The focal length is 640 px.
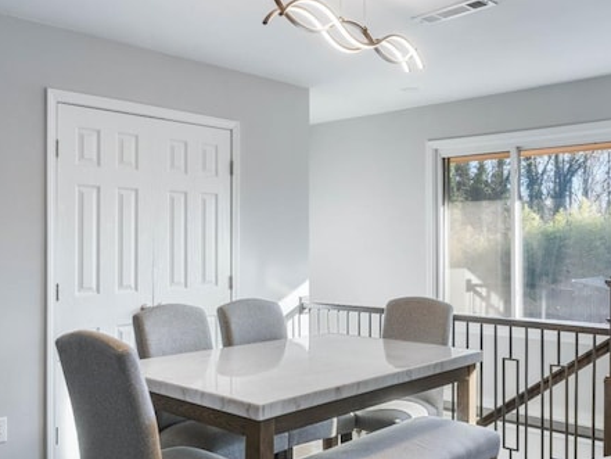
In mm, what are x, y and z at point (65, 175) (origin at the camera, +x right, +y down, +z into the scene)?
(-1311, -295, 3474)

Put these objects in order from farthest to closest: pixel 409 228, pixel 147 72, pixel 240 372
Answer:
pixel 409 228
pixel 147 72
pixel 240 372

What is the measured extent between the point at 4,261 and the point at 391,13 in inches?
91.8

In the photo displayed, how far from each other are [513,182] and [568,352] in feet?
4.54

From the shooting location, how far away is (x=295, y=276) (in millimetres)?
4829

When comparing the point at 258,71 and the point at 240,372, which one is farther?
the point at 258,71

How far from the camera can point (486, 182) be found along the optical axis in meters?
5.39

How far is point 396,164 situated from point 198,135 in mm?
2226

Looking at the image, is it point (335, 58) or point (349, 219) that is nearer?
point (335, 58)

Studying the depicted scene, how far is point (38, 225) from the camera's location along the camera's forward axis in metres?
3.35

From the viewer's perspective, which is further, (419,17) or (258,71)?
(258,71)

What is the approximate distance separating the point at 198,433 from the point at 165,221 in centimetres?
167

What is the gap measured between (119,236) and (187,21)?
50.0 inches

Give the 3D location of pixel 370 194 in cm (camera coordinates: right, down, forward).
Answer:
(60, -32, 599)

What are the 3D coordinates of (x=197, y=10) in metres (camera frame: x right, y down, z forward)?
(-0.54, -1.10, 3.24)

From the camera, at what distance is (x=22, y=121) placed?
3308mm

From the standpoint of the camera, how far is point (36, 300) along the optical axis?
3.33 m

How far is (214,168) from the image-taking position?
168 inches

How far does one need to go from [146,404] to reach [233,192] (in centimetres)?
261

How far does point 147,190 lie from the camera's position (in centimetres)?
386

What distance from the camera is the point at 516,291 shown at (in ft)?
16.9

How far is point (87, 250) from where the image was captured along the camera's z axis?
3574mm

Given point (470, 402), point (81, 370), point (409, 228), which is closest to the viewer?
point (81, 370)
